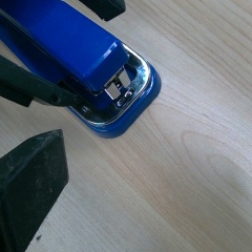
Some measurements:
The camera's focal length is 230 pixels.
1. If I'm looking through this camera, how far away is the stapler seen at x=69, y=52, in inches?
4.1 in, roughly.
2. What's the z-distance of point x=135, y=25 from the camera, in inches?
Point x=135, y=25 sits about 6.7 in away.
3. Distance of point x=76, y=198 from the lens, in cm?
Approximately 14.9 cm.
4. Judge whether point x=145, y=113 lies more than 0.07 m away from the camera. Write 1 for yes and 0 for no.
1
